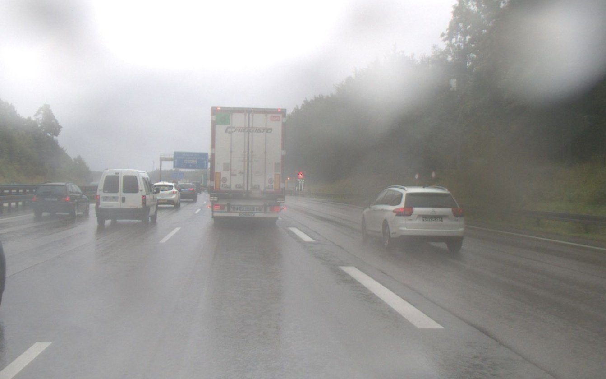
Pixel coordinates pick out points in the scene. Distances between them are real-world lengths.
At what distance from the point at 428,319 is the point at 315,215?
16.5 metres

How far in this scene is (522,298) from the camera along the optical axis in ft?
33.2

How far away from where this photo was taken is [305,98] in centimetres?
2484

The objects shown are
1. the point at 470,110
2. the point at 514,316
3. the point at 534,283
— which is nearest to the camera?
the point at 514,316

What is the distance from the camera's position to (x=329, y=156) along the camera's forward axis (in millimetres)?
24962

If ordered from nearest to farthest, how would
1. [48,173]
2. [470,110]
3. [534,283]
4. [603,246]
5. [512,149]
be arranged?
[534,283], [603,246], [48,173], [470,110], [512,149]

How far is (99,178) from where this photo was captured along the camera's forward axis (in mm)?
24297

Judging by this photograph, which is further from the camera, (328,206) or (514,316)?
(328,206)

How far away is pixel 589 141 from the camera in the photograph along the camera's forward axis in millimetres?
47210

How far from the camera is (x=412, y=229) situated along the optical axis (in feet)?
52.8

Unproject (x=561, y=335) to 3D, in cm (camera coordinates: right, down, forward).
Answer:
(269, 145, 780)

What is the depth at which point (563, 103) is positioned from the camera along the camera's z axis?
43.9 metres

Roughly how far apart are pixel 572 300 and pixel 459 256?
19.6 ft

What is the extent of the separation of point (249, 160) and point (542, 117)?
87.8ft

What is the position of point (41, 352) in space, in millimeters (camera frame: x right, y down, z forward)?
(-2346, 1395, 6431)

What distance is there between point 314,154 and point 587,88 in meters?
21.5

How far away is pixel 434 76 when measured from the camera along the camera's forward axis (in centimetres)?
5456

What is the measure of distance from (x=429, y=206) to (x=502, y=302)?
6.35 meters

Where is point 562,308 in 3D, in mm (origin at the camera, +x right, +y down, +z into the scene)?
(3247, 1420, 9373)

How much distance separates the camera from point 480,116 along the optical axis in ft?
157

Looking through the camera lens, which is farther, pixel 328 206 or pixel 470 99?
pixel 470 99

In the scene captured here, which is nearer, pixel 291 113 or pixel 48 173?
pixel 291 113

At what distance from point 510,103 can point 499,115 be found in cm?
178
